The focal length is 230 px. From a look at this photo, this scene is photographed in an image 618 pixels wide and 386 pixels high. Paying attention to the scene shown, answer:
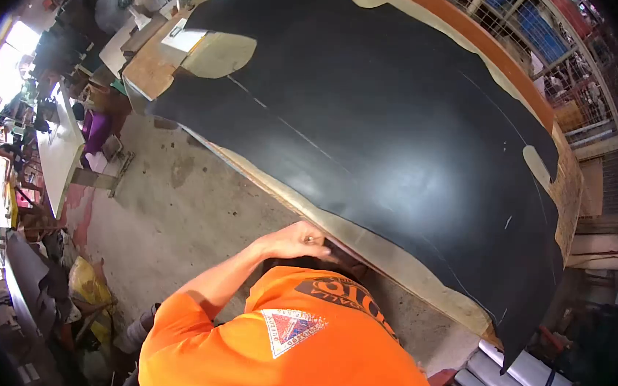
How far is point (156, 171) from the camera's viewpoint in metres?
1.466

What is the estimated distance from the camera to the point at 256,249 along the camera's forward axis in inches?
16.13

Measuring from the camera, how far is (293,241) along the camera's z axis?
42.0 cm

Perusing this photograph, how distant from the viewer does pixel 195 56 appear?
62.2 centimetres

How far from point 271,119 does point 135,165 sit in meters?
1.651

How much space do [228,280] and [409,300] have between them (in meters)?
1.434

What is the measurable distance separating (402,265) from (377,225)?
5.51 inches

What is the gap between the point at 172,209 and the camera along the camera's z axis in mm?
1425

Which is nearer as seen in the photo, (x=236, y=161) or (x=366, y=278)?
(x=236, y=161)

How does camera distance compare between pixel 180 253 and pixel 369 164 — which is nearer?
pixel 369 164

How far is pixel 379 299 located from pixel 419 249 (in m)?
0.914

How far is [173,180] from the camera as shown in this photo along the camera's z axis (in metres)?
1.447

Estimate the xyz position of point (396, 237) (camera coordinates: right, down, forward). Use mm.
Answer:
(239, 122, 575)

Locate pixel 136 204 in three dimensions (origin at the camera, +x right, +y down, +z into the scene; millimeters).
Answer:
(-1434, 102, 1468)

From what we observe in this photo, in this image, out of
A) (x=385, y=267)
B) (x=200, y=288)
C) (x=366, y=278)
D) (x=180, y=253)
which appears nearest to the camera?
(x=200, y=288)

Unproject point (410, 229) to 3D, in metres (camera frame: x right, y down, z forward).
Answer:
(0.283, 0.102, 0.575)

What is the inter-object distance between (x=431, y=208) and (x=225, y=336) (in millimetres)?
598

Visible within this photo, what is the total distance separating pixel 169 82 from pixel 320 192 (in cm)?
64.3

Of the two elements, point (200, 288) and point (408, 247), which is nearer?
point (200, 288)

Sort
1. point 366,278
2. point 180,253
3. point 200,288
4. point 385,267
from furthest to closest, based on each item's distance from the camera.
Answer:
point 180,253 → point 366,278 → point 385,267 → point 200,288

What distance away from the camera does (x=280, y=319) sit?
0.227 m

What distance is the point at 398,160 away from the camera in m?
0.595

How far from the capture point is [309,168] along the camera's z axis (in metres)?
0.590
